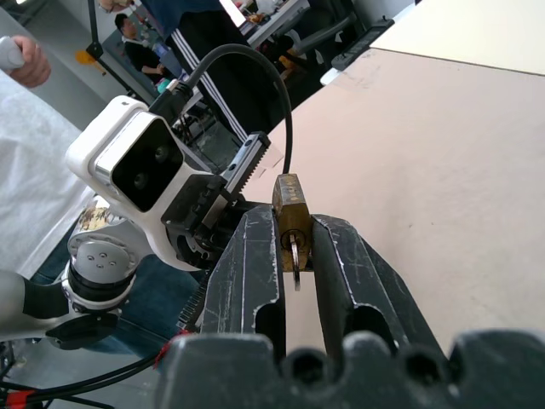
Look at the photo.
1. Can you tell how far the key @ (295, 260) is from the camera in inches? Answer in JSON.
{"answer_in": 3.8}
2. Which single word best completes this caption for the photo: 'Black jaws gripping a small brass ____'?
Padlock
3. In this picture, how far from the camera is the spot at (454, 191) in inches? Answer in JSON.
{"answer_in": 10.7}
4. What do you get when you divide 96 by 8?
12
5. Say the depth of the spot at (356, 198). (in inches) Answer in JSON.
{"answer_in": 13.5}
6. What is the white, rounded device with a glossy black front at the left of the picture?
It looks like a camera mounted on a robot arm.
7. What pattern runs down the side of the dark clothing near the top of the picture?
White stripes
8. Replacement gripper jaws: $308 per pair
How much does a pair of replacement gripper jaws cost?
$308
